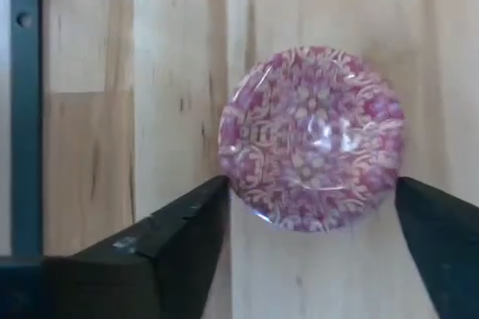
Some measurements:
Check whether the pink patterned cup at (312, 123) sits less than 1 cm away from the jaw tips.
No.
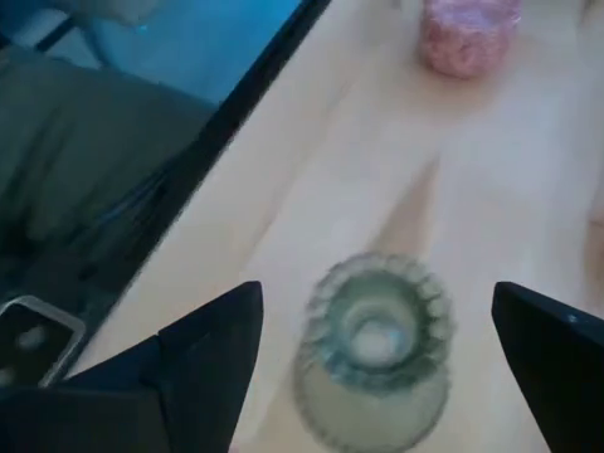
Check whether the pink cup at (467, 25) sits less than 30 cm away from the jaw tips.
Yes.
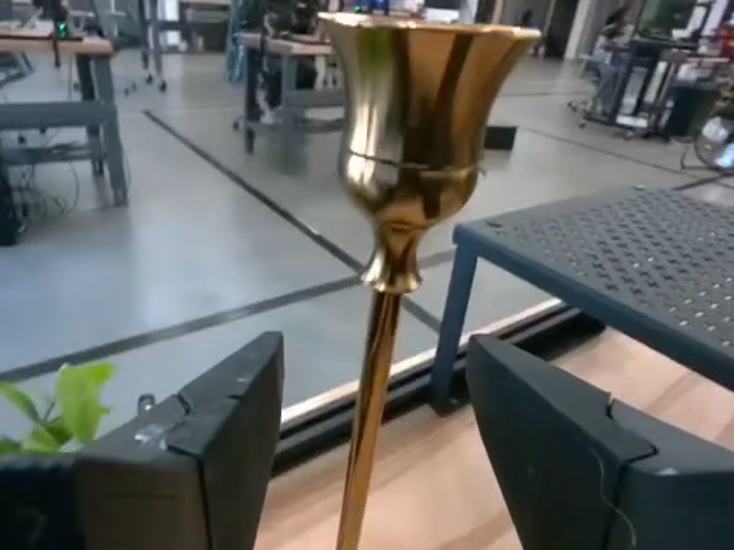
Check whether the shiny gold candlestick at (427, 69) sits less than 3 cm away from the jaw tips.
No.
